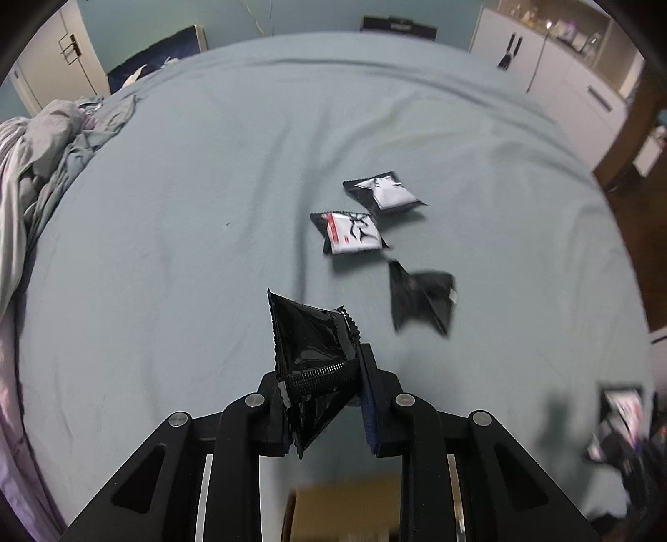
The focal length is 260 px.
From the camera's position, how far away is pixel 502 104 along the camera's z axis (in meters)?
0.328

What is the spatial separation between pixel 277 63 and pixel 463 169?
0.407 meters

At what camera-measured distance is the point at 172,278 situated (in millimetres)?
208

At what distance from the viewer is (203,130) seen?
0.939 ft

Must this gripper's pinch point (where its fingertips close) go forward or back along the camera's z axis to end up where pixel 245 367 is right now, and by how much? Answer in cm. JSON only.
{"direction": "forward", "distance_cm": 5.2}

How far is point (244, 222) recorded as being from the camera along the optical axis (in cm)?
22.7

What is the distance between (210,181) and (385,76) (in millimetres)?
344

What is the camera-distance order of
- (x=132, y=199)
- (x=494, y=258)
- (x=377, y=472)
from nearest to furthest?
(x=377, y=472)
(x=494, y=258)
(x=132, y=199)

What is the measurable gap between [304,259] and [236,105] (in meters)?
0.293

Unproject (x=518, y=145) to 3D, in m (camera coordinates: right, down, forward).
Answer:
(0.294, -0.215, 0.282)

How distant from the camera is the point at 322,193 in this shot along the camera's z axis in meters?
0.237

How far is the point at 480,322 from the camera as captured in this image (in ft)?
0.638

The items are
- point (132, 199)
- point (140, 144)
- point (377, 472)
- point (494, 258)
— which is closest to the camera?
point (377, 472)

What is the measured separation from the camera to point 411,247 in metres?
0.218

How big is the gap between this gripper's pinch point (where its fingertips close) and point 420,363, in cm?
9.2

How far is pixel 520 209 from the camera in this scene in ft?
0.781

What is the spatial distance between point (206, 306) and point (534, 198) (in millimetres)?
396

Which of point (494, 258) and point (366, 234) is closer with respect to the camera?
point (366, 234)

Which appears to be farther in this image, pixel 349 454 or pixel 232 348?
pixel 232 348

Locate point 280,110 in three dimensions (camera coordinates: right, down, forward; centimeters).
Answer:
(-6.9, -23.7, 29.3)

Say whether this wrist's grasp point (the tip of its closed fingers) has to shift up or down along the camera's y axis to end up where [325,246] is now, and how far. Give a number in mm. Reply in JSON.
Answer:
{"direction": "up", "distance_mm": 63}

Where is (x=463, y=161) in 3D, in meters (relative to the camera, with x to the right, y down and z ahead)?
(0.162, -0.148, 0.260)

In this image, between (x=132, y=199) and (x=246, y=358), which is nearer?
(x=246, y=358)

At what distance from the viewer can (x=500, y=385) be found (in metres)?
0.175

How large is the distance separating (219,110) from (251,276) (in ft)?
0.969

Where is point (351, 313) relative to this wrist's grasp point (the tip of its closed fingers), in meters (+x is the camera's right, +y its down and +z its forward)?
(0.016, -0.011, 0.068)

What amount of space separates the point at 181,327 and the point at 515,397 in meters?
0.299
